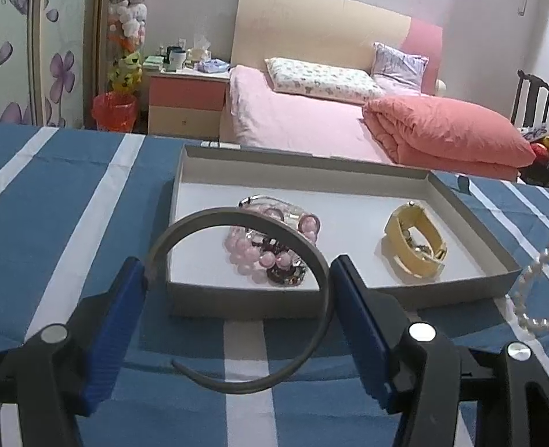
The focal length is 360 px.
[INFO] distance from the spot at [2, 238] to the striped bedspread at [20, 238]: 18 millimeters
[INFO] the shallow tray at [241, 301] observed depth: 229 millimeters
[INFO] depth reading for the striped bedspread at [20, 238]: 249 millimeters
[INFO] viewer distance to the spot at [204, 139]: 2013 millimeters
[INFO] the spot at [49, 187] depth (from camera): 315 millimeters
